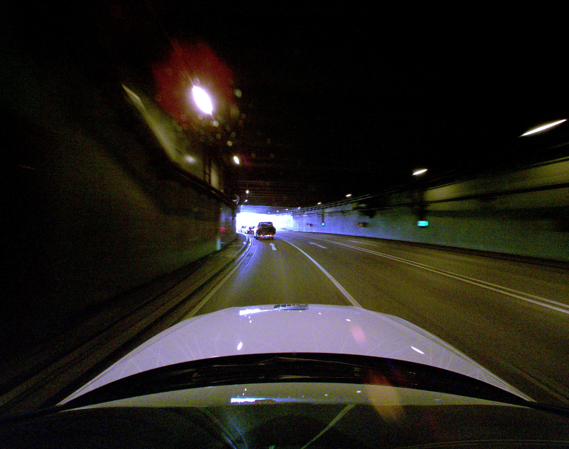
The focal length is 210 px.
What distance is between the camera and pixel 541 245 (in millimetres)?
8057

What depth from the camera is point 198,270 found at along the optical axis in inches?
277

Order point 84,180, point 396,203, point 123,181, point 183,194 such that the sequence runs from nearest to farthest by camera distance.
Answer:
1. point 84,180
2. point 123,181
3. point 183,194
4. point 396,203

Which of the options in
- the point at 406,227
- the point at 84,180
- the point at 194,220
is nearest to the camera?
the point at 84,180

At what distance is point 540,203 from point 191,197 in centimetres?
1325

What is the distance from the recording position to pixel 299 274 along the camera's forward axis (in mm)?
6602

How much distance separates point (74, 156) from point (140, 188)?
1676 millimetres

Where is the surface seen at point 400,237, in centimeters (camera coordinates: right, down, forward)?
(889, 113, 1684)

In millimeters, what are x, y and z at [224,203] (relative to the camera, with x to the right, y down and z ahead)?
(-3940, -1202, 13186)

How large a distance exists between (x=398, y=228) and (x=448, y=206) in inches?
193

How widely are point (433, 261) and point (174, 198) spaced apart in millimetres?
9454

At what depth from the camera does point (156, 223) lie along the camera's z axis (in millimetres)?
5718

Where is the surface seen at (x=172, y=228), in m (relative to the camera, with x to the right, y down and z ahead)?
(-3.59, 0.17, 6.58)

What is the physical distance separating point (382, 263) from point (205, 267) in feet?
21.0

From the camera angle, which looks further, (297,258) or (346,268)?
(297,258)

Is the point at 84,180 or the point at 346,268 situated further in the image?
the point at 346,268

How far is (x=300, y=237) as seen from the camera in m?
24.7

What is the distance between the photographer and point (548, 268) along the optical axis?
6.40 metres

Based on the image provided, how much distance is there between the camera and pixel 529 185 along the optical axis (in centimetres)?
842

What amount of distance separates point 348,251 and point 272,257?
4.17 metres

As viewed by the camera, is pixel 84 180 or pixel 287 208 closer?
pixel 84 180

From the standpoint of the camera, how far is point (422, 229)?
573 inches

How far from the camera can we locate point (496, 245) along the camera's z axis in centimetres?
973
